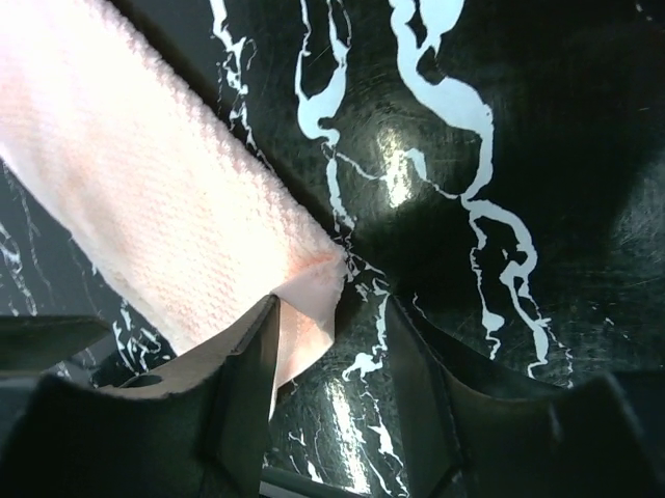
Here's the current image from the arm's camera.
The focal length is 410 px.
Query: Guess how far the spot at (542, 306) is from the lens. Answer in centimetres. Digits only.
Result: 12.6
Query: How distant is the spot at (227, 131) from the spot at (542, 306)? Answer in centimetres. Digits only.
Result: 12.7
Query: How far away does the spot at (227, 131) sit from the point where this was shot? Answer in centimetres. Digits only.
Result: 15.5
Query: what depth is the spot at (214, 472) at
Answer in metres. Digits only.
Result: 0.071
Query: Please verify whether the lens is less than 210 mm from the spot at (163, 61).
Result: yep
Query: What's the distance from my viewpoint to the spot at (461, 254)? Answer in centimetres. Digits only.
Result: 13.3
